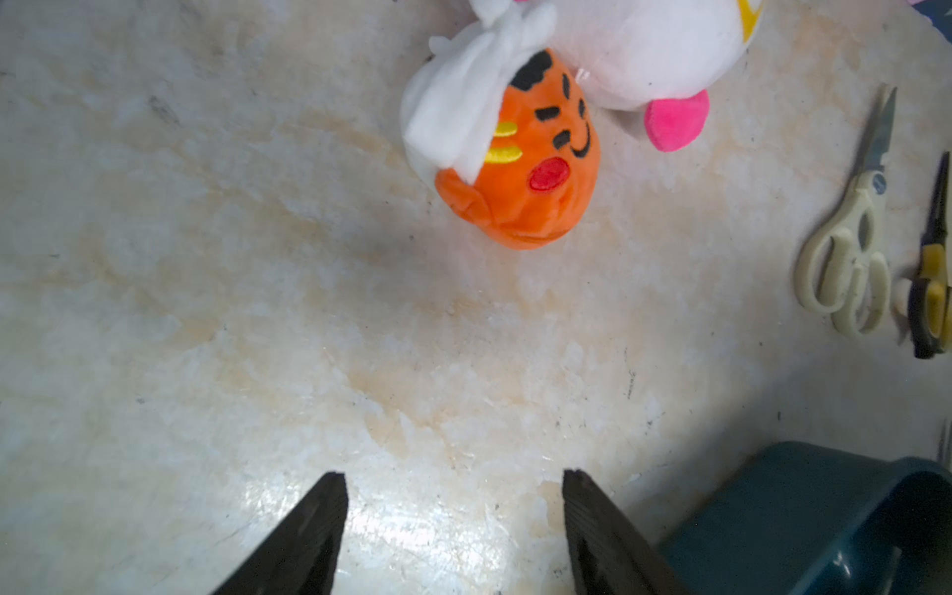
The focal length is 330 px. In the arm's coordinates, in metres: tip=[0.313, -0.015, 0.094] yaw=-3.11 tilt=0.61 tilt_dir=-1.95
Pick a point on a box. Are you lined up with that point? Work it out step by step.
Box: pixel (824, 514)
Spot straight below the gripper: (419, 416)
Error right in the image ≈ 0.195 m
Error up in the image ≈ -0.044 m
Image right, in the arm's axes = (cos(yaw), sin(yaw)) = (cos(-3.11), sin(-3.11)) = (-1.000, -0.032)
Image up, in the arm's axes = (-sin(yaw), cos(yaw)) = (0.032, -1.000)
Move = error right × image right + error up × image up = 0.195 × (-1.000, -0.032) + (-0.044) × (0.032, -1.000) = (-0.196, 0.038) m
Goal = tip + move = (0.313, -0.015) + (-0.196, 0.038) = (0.117, 0.023) m
Length of the move = √((-0.196)² + 0.038²) = 0.200 m
Lined up (within 0.02 m)? 0.200 ≥ 0.02, so no
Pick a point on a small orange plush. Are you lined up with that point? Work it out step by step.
Small orange plush: pixel (519, 170)
Spot straight below the gripper: (419, 416)
Error right in the image ≈ 0.030 m
Error up in the image ≈ 0.100 m
Image right, in the arm's axes = (cos(yaw), sin(yaw)) = (cos(-3.11), sin(-3.11)) = (-1.000, -0.032)
Image up, in the arm's axes = (-sin(yaw), cos(yaw)) = (0.032, -1.000)
Move = error right × image right + error up × image up = 0.030 × (-1.000, -0.032) + 0.100 × (0.032, -1.000) = (-0.027, -0.101) m
Goal = tip + move = (0.313, -0.015) + (-0.027, -0.101) = (0.286, -0.116) m
Length of the move = √((-0.027)² + (-0.101)²) = 0.105 m
Lined up (within 0.02 m)? 0.105 ≥ 0.02, so no
